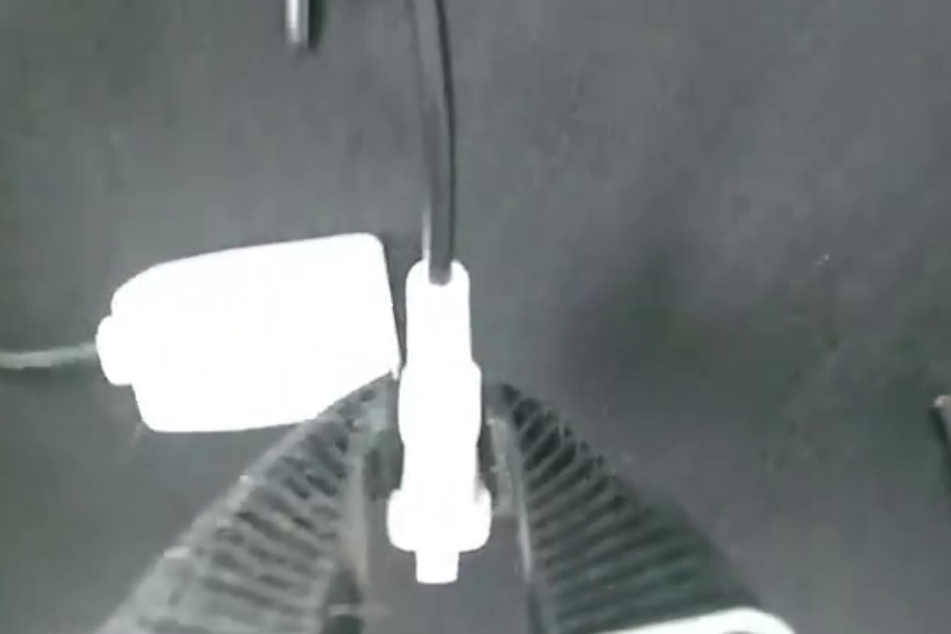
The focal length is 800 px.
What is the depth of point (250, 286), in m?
0.16
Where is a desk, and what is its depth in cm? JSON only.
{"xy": [768, 150], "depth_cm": 16.0}
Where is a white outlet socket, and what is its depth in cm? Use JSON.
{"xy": [249, 331], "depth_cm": 16.5}
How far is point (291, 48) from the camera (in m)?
0.16
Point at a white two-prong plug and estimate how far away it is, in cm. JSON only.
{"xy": [435, 435], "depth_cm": 12.0}
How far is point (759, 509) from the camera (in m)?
0.18
